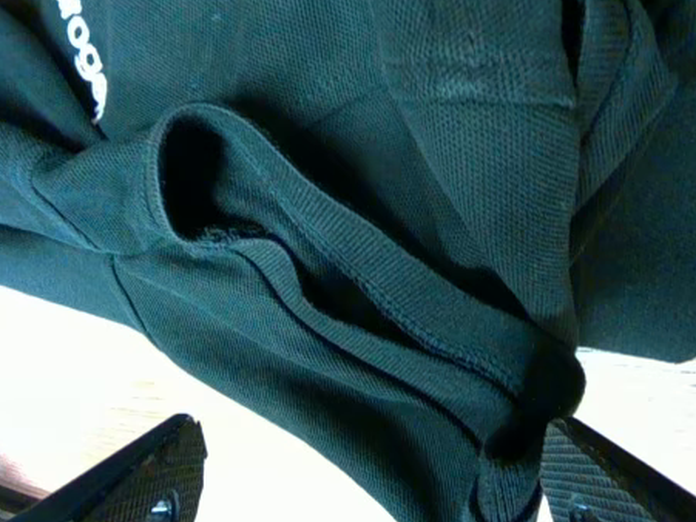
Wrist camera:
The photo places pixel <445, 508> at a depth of 14.3 cm.
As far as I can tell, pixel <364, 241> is 11.9 cm from the camera.
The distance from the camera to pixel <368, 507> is 27.6 cm.
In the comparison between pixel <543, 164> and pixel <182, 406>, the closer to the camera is pixel <543, 164>.
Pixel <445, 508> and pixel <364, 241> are 8.3 cm apart.
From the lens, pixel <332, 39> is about 11.9 cm away.
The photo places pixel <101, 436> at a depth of 36.7 cm.
